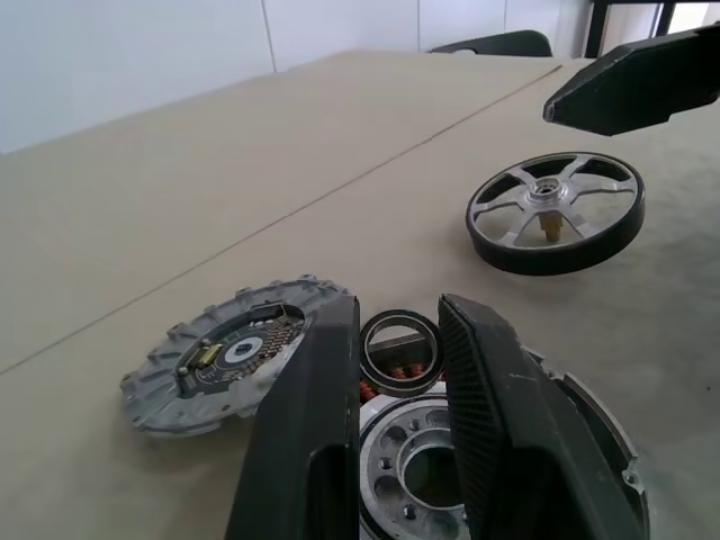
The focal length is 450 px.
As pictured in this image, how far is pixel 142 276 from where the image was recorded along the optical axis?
0.738 ft

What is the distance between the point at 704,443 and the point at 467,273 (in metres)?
0.101

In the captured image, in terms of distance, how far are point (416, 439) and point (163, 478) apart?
7.7 centimetres

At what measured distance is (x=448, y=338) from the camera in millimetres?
89

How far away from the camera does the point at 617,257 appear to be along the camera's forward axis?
7.55 inches

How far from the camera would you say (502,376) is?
0.214 ft

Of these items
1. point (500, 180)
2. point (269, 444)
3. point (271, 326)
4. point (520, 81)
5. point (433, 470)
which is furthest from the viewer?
point (520, 81)

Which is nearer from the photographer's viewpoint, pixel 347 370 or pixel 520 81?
pixel 347 370

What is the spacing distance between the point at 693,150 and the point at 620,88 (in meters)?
0.170

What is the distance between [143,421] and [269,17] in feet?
2.228

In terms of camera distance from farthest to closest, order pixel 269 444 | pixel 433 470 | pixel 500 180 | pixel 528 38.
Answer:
pixel 528 38, pixel 500 180, pixel 433 470, pixel 269 444

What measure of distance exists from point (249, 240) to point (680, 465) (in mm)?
205

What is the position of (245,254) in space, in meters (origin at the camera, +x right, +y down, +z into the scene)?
(-0.057, -0.010, 0.229)

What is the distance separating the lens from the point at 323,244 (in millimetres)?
229

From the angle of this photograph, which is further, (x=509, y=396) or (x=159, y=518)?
(x=159, y=518)

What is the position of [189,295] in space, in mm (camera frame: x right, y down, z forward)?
(-77, 9, 204)

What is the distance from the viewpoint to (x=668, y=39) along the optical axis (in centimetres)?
15.0

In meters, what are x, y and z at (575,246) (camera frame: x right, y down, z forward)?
(0.087, -0.011, 0.173)

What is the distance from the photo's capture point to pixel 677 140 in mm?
285

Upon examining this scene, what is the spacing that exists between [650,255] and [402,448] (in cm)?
15.0

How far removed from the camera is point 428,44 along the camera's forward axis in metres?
0.885

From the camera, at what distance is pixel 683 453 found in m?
0.117

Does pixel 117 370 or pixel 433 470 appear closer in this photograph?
pixel 433 470
